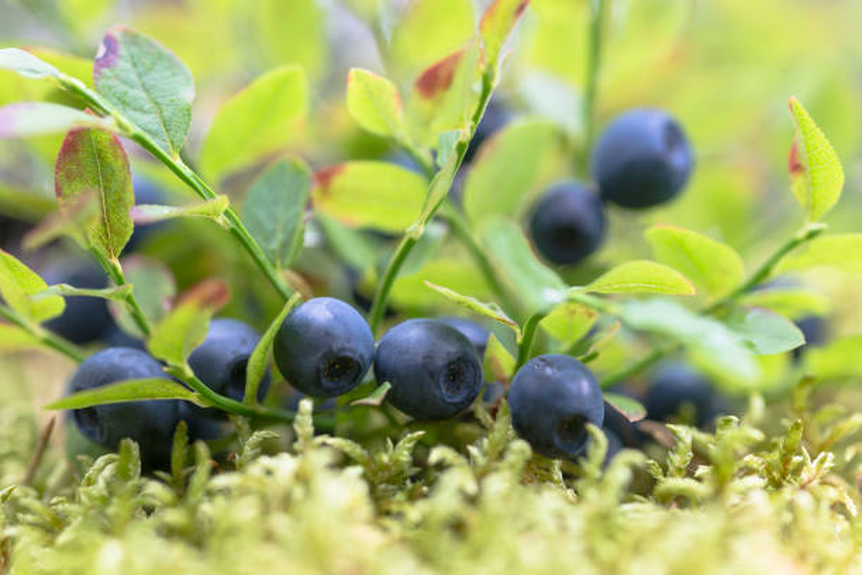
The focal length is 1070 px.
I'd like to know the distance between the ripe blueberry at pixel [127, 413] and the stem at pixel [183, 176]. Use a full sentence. As the crow flies, the ripe blueberry at pixel [127, 413] to the stem at pixel [183, 176] is 0.8 inches.
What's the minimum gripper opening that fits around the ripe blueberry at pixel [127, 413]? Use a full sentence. The real-world width of the ripe blueberry at pixel [127, 413] is close to 0.3 inches.
